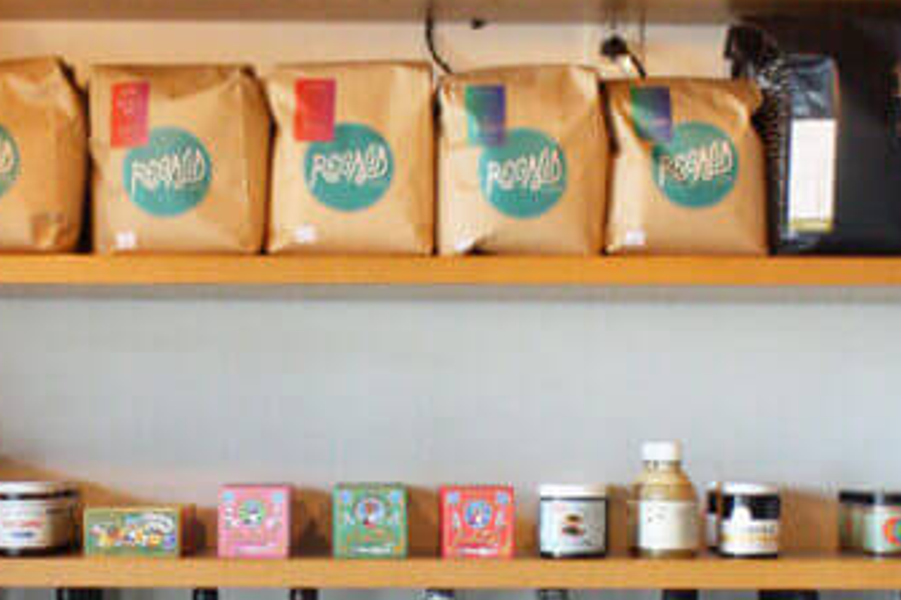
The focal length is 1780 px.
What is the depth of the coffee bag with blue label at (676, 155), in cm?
203.7
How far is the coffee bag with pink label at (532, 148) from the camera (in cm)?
202.5
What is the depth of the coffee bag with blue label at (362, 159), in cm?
203.1
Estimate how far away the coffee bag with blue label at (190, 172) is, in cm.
204.1
